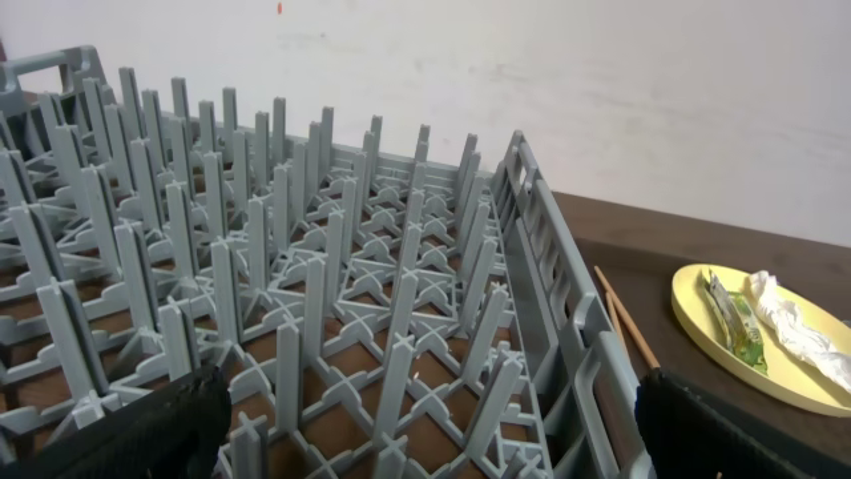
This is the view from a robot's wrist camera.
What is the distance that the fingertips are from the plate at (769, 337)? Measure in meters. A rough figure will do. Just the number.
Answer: 0.45
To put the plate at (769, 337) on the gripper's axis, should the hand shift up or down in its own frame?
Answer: down
